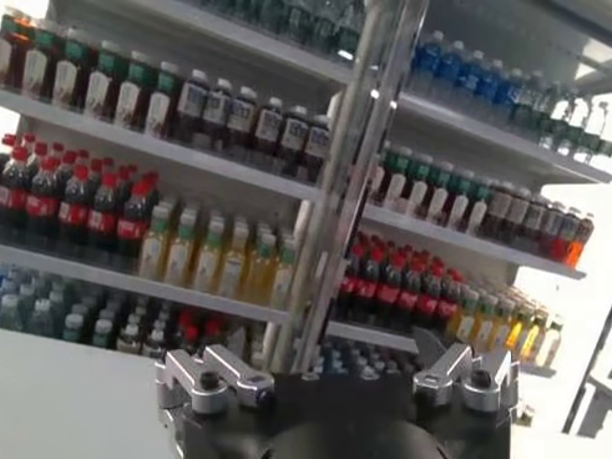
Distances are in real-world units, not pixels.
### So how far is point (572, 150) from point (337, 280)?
38.3 inches

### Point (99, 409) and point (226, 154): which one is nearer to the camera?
Point (99, 409)

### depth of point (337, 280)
42.1 inches

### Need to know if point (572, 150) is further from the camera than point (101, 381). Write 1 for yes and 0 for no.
1

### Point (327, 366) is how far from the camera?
50.5 inches

